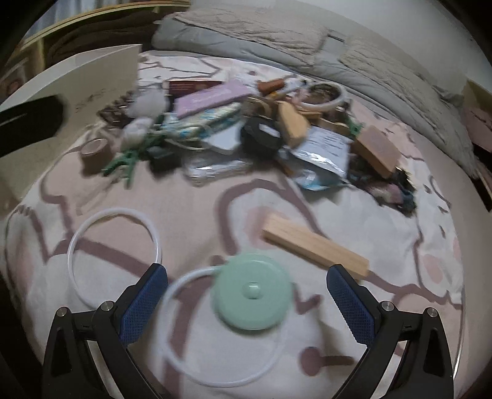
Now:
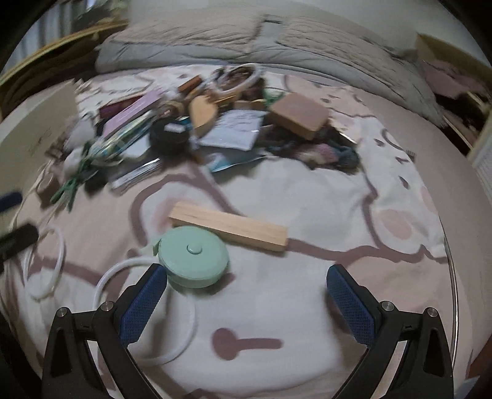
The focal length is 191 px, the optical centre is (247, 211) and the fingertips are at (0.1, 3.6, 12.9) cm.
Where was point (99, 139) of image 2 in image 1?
[171, 116]
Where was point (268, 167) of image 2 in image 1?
[348, 195]
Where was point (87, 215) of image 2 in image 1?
[155, 200]
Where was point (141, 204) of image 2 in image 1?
[228, 204]
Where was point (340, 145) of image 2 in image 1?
[405, 189]
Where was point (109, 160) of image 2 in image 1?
[186, 143]
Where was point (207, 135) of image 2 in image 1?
[299, 148]
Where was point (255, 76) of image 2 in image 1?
[342, 99]
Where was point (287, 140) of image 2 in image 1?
[365, 173]
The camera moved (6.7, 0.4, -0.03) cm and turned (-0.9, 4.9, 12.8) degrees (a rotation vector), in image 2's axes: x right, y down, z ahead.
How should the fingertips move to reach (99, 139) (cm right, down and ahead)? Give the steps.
In image 1: (171, 116)
Lens distortion: too large to triangulate
Estimated depth ≈ 18.6 cm
Right of the camera ≈ -20.1 cm
Down from the camera ≈ -9.7 cm
Offset = (right, down, depth) − fingertips = (-20.1, -9.7, 18.6) − (0.1, 3.6, 12.9) = (-20.2, -13.3, 5.7) cm
Is that point where the fingertips would close? no
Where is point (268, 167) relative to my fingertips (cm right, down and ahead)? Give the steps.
In image 1: (348, 195)
Lens distortion: too large to triangulate
Estimated depth ≈ 20.0 cm
Right of the camera = (x − centre x) × depth ÷ focal length = (268 − 247) × 20.0 ÷ 191 = 2.2 cm
Down from the camera = (y − centre y) × depth ÷ focal length = (167 − 211) × 20.0 ÷ 191 = -4.6 cm
Offset = (right, down, depth) − fingertips = (2.2, -4.6, 20.0) − (0.1, 3.6, 12.9) = (2.1, -8.2, 7.1) cm
Is that point where the fingertips would close? no
